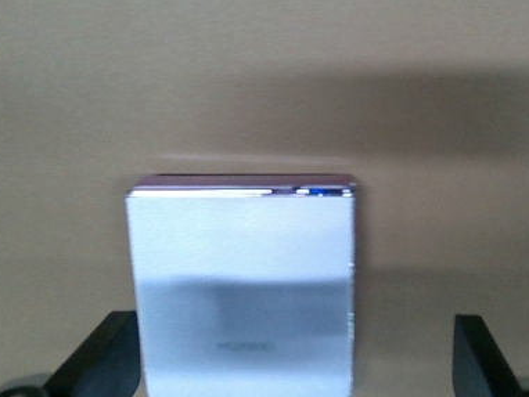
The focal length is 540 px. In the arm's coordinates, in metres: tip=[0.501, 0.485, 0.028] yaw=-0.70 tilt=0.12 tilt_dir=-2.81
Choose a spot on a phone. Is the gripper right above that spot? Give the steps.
Phone: pixel (244, 289)
Spot straight below the gripper: (306, 304)
Error right in the image ≈ -0.020 m
Error up in the image ≈ 0.005 m
Image right, in the arm's axes = (cos(yaw), sin(yaw)) = (cos(-0.70), sin(-0.70)) = (0.765, -0.644)
Image up, in the arm's axes = (-sin(yaw), cos(yaw)) = (0.644, 0.765)
Move = error right × image right + error up × image up = -0.020 × (0.765, -0.644) + 0.005 × (0.644, 0.765) = (-0.012, 0.017) m
New position = tip + move = (0.501, 0.485) + (-0.012, 0.017) = (0.489, 0.502) m
Length of the move = √((-0.012)² + 0.017²) = 0.021 m
Lined up (within 0.02 m)? 0.021 ≥ 0.02, so no
